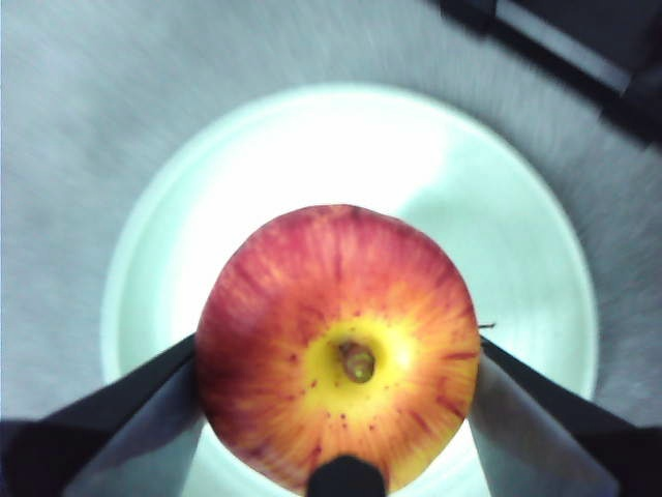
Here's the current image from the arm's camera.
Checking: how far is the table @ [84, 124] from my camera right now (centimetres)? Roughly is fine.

about 25 cm

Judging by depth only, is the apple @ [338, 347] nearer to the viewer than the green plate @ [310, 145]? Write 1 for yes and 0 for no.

1

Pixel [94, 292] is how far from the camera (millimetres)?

about 240 mm

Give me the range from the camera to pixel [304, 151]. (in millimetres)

about 218 mm

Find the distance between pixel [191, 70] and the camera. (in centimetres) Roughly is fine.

about 24 cm

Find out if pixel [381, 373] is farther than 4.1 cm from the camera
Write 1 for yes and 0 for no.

1

